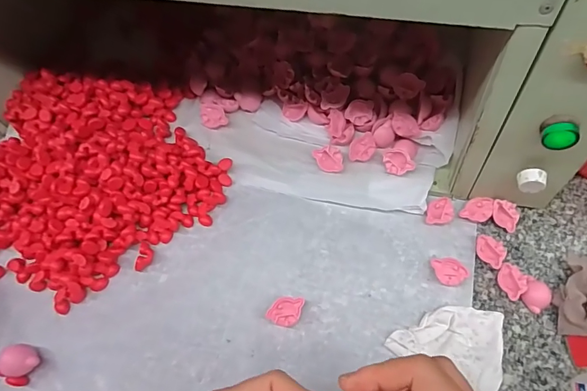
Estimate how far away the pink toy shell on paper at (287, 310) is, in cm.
41.4
